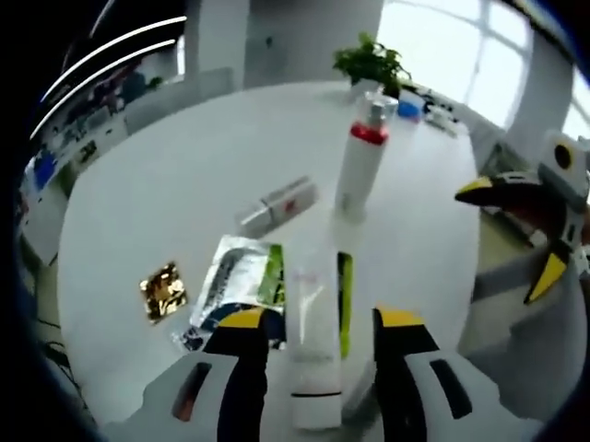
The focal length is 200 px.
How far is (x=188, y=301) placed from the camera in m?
0.170

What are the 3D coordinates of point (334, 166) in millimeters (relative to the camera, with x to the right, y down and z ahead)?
(38, -113, 355)

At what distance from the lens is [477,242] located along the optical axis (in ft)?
0.859

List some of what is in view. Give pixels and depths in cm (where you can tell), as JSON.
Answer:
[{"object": "gold foil square", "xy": [163, 291], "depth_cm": 16.9}, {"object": "small white-and-red box", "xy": [279, 204], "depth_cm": 24.2}, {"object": "white squeeze tube", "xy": [311, 331]}, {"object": "potted green plant", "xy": [371, 63], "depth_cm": 62.8}, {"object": "round white table", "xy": [184, 175], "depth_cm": 31.1}]

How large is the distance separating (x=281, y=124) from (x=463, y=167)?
0.565m

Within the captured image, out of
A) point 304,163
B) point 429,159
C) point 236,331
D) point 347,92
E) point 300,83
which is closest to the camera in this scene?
point 236,331

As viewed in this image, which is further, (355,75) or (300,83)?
(300,83)

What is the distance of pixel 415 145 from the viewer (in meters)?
0.497

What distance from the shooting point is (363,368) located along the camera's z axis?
0.480 feet

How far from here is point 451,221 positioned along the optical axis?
0.952 feet

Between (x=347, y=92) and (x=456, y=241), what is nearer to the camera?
(x=456, y=241)

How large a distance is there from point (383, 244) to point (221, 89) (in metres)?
1.749

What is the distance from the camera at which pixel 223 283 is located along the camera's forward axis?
188 mm

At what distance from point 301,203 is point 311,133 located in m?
0.275

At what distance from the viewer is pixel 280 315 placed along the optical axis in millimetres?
174

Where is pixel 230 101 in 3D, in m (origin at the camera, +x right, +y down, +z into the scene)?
(-0.361, -0.542, 0.667)

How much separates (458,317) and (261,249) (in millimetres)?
265

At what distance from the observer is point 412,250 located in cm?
24.2
